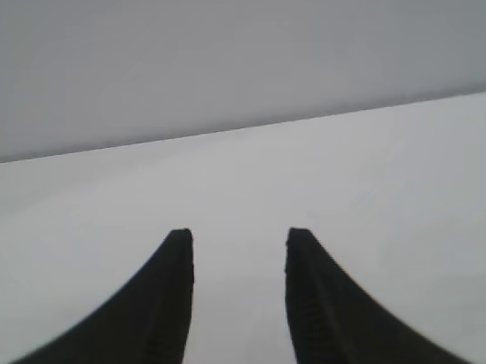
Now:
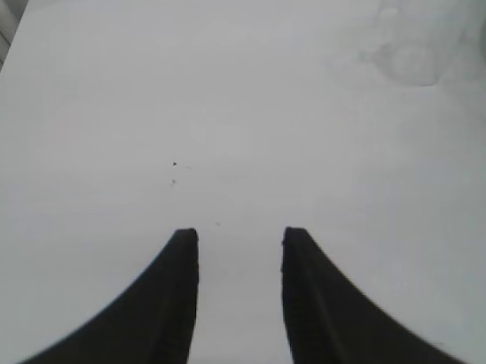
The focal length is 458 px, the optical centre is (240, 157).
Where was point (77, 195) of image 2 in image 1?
out of view
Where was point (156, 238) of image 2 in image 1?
out of view
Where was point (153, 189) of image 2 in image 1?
out of view
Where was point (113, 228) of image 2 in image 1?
out of view
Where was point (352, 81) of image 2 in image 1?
out of view
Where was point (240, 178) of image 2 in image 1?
out of view
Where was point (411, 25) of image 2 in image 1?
out of view
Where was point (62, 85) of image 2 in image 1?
out of view
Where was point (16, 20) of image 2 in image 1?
out of view
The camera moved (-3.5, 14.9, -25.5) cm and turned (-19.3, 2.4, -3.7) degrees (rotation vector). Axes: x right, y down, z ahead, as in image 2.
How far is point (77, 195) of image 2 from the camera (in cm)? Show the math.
Same point in image 1: out of view, so can't triangulate
Estimated depth ≈ 40.3 cm
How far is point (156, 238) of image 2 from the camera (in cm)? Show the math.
Same point in image 1: out of view, so can't triangulate
Estimated depth ≈ 37.2 cm
